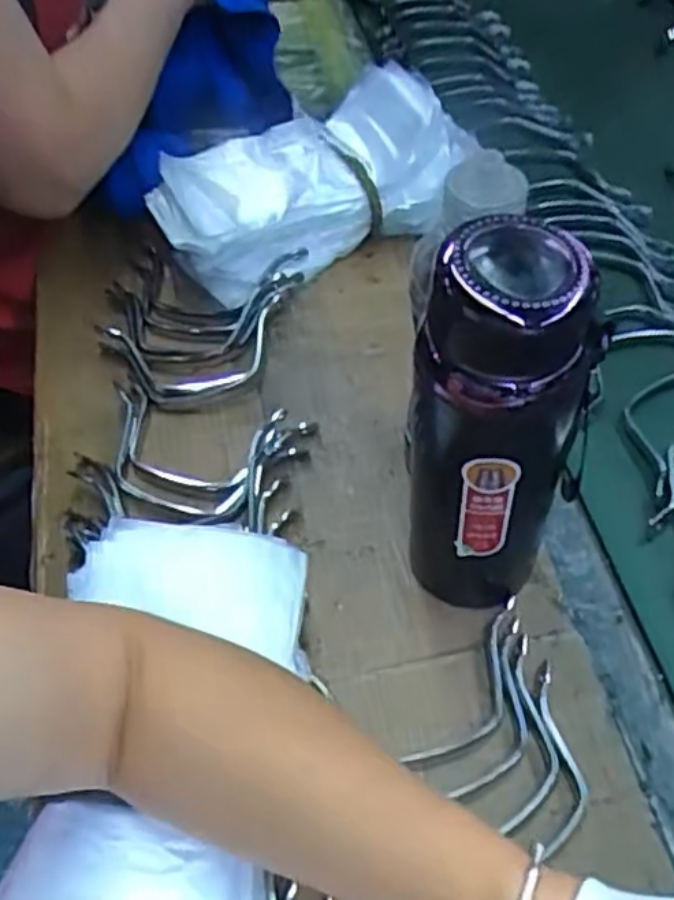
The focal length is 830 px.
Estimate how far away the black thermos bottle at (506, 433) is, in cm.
42.2
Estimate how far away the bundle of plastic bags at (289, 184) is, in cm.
67.0
